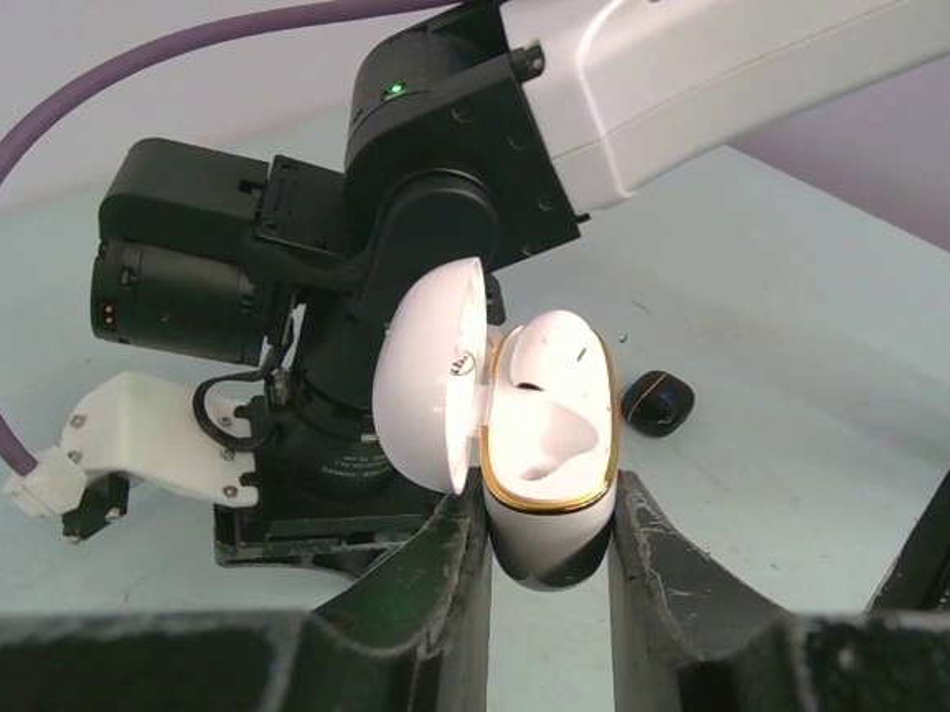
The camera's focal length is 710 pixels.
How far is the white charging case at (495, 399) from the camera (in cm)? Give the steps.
Physical span ≈ 4.8 cm
Opposite edges: (397, 309), (613, 508)
Span in pixels = √((613 − 397)² + (508 − 309)²) = 294 px
Distance = focal length × physical span ÷ span in pixels = 710 × 4.8 ÷ 294 = 11.6 cm
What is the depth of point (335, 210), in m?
0.228
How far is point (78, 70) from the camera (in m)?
0.577
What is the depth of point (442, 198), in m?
0.199
